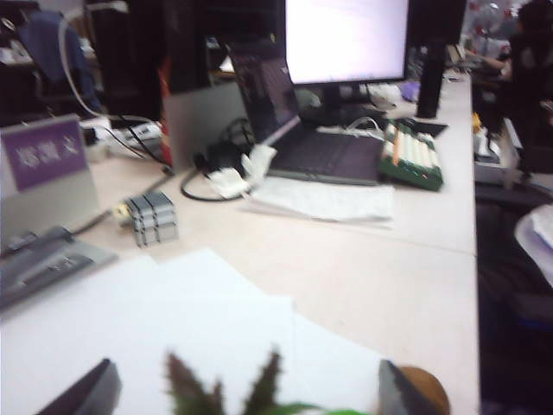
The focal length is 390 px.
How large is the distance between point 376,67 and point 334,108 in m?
0.19

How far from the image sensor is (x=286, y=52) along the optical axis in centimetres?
110.6

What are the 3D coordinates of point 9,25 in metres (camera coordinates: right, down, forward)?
(-1.989, -1.328, 2.830)

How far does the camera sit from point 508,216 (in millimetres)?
1047

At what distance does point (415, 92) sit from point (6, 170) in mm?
1529

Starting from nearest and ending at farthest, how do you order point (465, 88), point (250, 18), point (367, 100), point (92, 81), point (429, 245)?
point (429, 245)
point (250, 18)
point (367, 100)
point (465, 88)
point (92, 81)

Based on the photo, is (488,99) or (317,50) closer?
(317,50)

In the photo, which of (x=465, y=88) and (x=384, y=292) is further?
(x=465, y=88)

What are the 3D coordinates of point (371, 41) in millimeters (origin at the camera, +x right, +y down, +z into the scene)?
(289, -555, 1307)

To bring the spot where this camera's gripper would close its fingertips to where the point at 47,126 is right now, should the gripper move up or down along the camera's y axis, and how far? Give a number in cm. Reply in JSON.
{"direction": "up", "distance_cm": 15.3}

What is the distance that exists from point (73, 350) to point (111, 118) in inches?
26.28

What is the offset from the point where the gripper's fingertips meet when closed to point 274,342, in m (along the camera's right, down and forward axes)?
(-0.001, 0.099, 0.305)

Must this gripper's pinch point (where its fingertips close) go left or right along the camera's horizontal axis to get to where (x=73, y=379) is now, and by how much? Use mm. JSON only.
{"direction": "left", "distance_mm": 183}

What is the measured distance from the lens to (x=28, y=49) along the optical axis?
8.796 feet

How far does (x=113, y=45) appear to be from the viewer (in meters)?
0.87

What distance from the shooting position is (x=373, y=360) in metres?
0.38

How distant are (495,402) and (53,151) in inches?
35.30

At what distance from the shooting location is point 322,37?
1.18m

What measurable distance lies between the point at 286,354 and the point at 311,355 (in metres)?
0.03

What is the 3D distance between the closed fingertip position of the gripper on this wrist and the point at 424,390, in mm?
234

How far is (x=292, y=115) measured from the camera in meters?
1.06

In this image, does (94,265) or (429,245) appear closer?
(94,265)

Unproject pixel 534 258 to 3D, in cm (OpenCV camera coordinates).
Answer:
(53.2, 10.7, 83.7)

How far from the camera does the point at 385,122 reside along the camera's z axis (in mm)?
1198

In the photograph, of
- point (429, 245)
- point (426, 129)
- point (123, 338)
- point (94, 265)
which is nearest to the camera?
point (123, 338)

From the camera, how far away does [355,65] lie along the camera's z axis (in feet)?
4.25

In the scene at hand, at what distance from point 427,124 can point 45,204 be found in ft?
3.61
